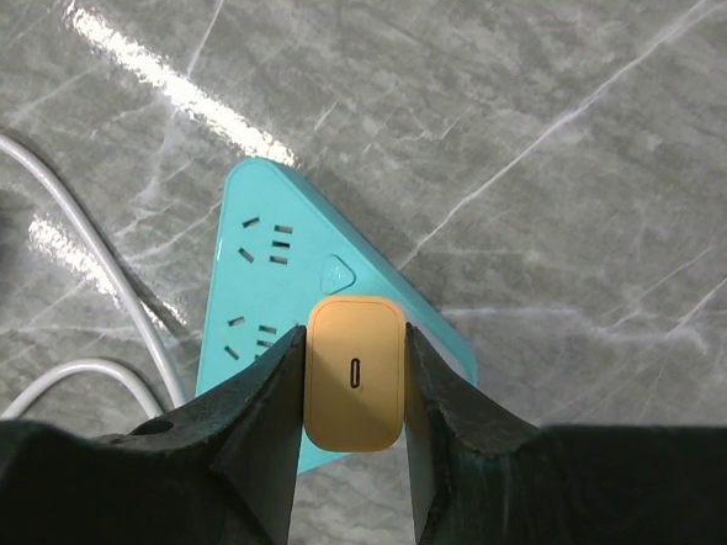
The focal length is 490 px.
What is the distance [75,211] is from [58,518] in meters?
0.22

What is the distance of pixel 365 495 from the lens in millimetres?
245

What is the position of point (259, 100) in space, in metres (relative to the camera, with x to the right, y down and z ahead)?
(-0.048, -0.080, 0.227)

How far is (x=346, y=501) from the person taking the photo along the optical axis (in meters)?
0.25

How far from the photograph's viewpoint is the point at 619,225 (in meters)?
0.23

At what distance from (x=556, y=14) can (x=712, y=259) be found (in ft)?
0.47

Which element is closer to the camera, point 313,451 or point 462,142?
point 313,451

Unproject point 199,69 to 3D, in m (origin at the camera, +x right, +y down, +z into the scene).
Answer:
(-0.076, -0.093, 0.225)

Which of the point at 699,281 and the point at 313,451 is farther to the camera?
the point at 699,281

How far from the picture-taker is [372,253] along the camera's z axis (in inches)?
8.10

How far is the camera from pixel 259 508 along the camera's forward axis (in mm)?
87

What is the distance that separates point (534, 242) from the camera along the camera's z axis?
23.5 centimetres

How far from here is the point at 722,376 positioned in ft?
0.80

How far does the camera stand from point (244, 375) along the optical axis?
105mm

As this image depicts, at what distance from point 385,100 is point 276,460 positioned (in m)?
0.18

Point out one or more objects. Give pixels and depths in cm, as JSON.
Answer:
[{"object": "teal triangular socket block", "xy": [276, 281], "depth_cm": 20.0}, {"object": "orange plug", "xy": [354, 387], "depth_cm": 13.2}]

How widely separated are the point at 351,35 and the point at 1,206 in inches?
7.19

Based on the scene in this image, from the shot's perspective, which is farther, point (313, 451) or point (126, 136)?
point (126, 136)
